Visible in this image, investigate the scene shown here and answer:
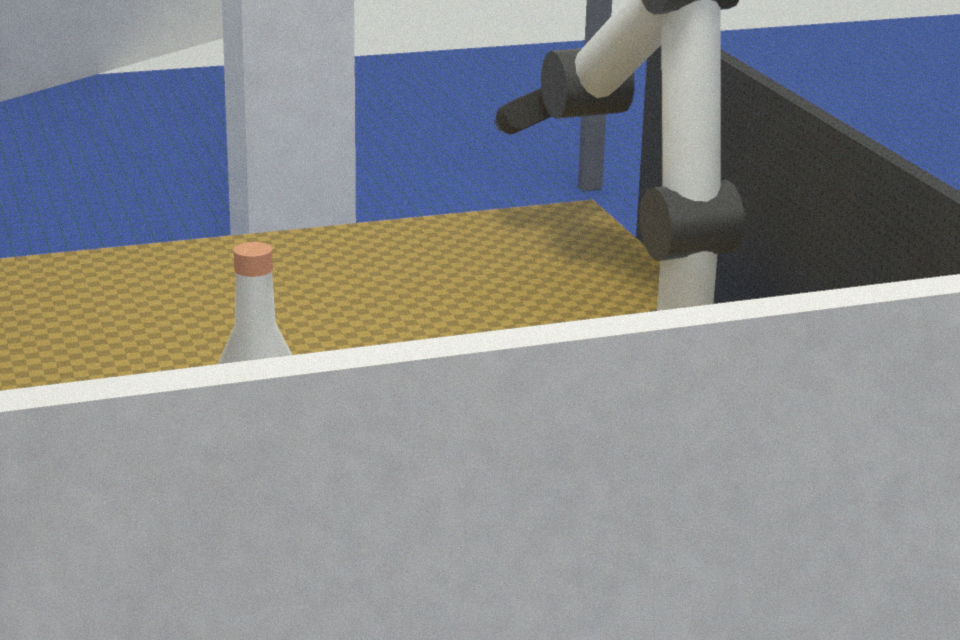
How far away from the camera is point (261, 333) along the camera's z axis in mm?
1384

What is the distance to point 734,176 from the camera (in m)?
2.113

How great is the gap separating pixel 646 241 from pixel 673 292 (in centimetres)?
6.1

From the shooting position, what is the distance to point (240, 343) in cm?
138.5

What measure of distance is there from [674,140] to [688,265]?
5.23 inches

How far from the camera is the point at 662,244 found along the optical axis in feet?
6.014

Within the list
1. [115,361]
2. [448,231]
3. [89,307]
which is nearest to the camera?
[115,361]

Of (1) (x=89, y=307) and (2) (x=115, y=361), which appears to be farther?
(1) (x=89, y=307)

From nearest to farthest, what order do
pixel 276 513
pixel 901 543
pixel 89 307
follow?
pixel 276 513 < pixel 901 543 < pixel 89 307

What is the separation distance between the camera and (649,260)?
2.167 meters

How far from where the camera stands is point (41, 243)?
443.5 cm

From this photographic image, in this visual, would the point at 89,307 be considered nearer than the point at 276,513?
No

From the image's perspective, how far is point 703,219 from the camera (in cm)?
181.9

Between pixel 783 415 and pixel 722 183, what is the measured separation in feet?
3.294

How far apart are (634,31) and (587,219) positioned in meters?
0.461

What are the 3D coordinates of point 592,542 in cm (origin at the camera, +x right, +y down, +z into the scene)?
(5.5, 10.9, 86.4)

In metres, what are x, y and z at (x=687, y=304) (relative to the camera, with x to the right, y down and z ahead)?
(0.219, -0.016, 1.864)

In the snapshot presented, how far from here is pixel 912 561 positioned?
0.938m

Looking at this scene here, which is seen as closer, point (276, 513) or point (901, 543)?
point (276, 513)

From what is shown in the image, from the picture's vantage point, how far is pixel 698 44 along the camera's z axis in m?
1.780

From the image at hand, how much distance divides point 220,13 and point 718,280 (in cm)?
430.5

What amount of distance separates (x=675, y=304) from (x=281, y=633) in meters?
1.097

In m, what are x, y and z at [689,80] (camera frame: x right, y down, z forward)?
(0.212, -0.243, 1.790)
